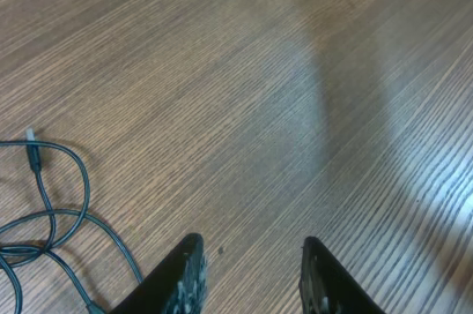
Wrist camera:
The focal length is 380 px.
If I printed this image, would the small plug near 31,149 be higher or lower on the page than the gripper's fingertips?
The small plug near 31,149 is higher in the image.
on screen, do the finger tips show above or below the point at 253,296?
The finger tips appear above the point at 253,296 in the image.
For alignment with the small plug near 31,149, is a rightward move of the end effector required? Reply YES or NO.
NO
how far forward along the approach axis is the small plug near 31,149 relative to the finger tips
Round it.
16 centimetres in the pointing direction.
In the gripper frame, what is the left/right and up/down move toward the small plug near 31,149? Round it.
The gripper should go 16 centimetres to the left and 7 centimetres down.
